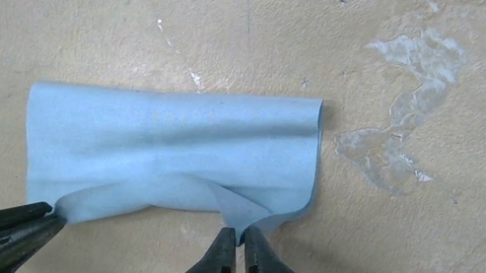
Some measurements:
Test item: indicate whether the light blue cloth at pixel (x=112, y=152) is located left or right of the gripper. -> left
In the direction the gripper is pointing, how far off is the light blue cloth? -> 44 millimeters
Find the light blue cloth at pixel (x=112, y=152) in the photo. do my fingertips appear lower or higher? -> lower
